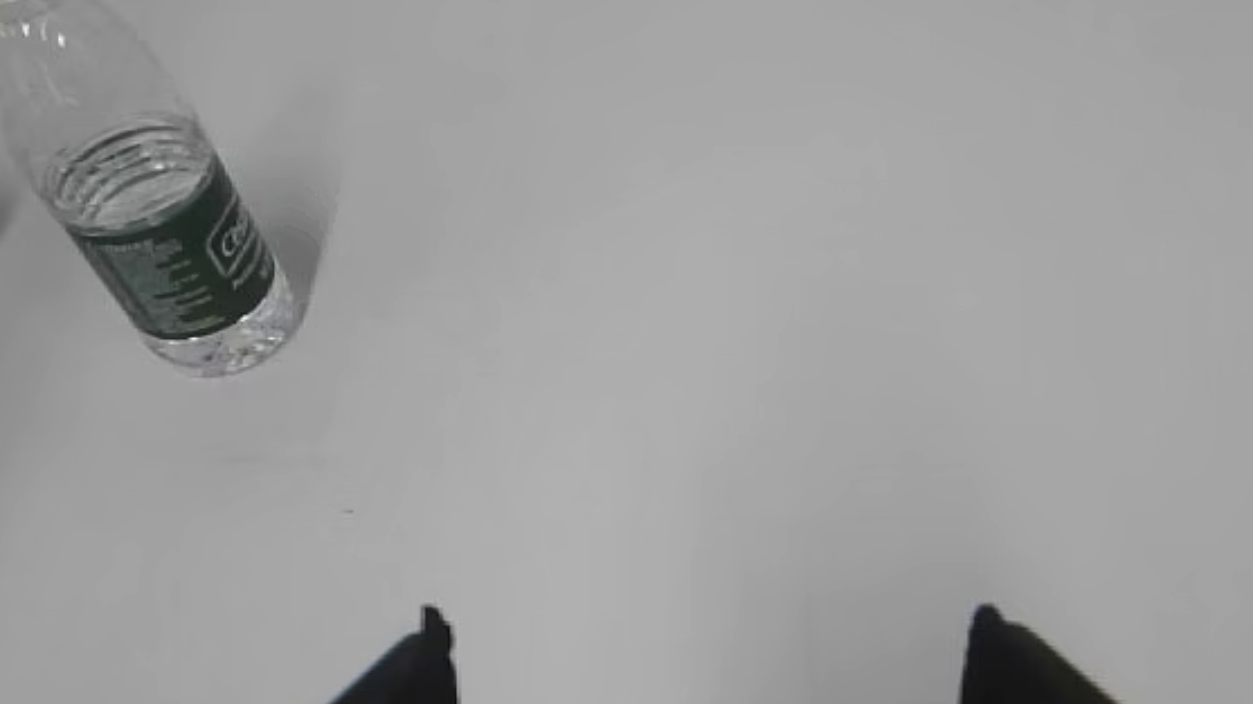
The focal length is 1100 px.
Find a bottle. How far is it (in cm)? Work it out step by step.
Pixel: (151, 208)
Opposite edges: (59, 221), (193, 115)
Apparent size = √((193 − 59)² + (221 − 115)²) = 171 px
Physical size ≈ 5.9 cm
Depth = focal length × physical size ÷ apparent size = 1100 × 5.9 ÷ 171 = 38.0 cm
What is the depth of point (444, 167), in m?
0.537
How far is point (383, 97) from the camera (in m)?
0.571
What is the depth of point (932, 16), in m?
0.599
